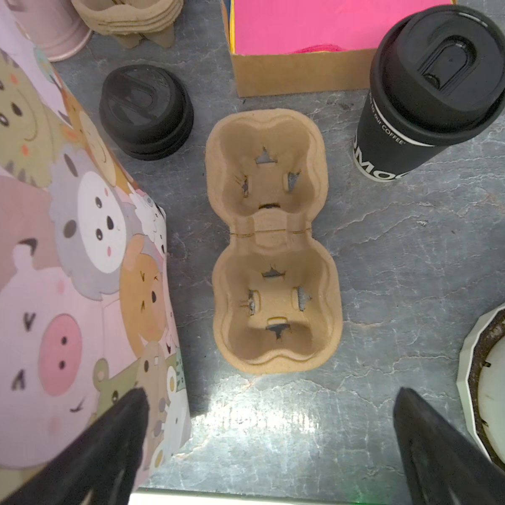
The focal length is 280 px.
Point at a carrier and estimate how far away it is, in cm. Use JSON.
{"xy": [272, 261], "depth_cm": 25.7}
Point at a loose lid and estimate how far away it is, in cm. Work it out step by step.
Position in the image: (146, 112)
Opposite edges: (99, 112), (193, 112)
Apparent size = 193 - 99 = 94 px
Actual size: about 8.9 cm
Depth = focal length * actual size / apparent size = 280 * 8.9 / 94 = 26.5 cm
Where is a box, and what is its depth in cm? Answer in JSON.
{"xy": [298, 74], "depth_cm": 28.1}
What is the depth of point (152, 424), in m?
0.170
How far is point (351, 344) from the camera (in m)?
0.268
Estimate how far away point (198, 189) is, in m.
0.297
